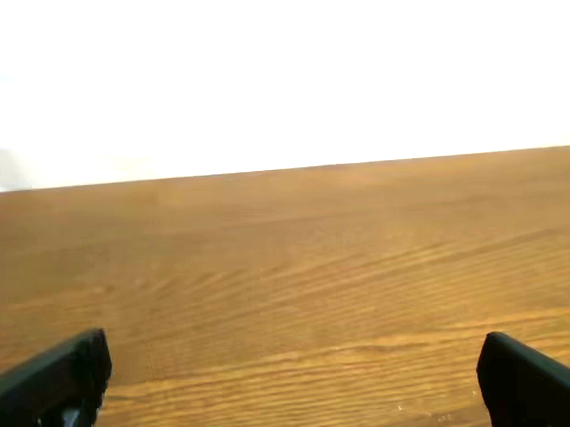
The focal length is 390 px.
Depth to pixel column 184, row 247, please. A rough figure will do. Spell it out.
forty-six centimetres

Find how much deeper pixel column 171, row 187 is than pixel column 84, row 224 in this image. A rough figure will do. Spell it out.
nine centimetres

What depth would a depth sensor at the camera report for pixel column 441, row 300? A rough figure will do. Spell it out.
thirty-seven centimetres

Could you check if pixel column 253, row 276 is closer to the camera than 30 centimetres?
no

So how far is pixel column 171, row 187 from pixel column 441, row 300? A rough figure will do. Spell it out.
forty-two centimetres

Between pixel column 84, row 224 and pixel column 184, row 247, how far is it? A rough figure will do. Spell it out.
fifteen centimetres

